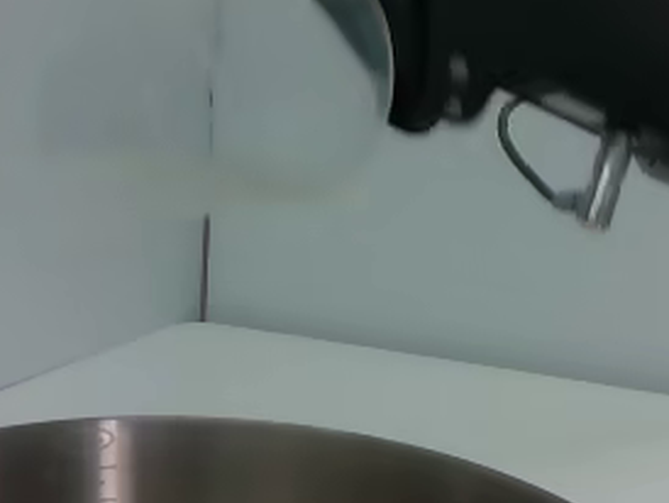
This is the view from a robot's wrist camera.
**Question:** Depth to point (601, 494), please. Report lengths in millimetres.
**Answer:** 716

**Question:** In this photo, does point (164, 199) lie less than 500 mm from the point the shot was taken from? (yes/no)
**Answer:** no

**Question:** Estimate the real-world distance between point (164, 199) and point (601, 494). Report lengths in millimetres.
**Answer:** 378

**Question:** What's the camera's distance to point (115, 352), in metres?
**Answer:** 0.915

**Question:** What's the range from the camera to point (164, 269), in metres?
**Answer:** 0.980

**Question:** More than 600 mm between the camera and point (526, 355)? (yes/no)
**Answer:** yes

